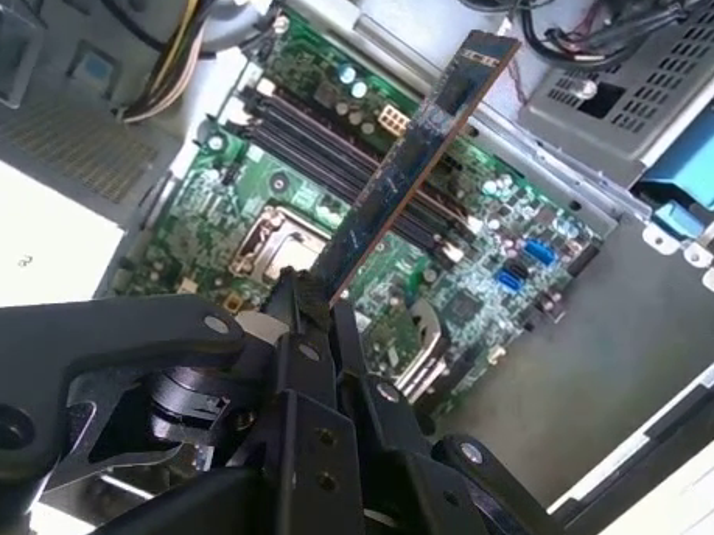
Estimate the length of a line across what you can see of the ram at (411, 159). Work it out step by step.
Actual size: about 7.2 cm
Edges: (324, 287), (497, 36)
Size in the image = sqrt((497 - 324)^2 + (287 - 36)^2) = 305 px
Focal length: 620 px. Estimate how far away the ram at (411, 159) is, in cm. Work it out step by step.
Distance = focal length * actual size / size in the image = 620 * 7.2 / 305 = 14.6 cm
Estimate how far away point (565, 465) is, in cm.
32.5
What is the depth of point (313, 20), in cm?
33.3
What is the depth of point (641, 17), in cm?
25.9
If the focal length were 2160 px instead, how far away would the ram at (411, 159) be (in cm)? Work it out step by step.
Distance = focal length * actual size / size in the image = 2160 * 7.2 / 305 = 51.0 cm
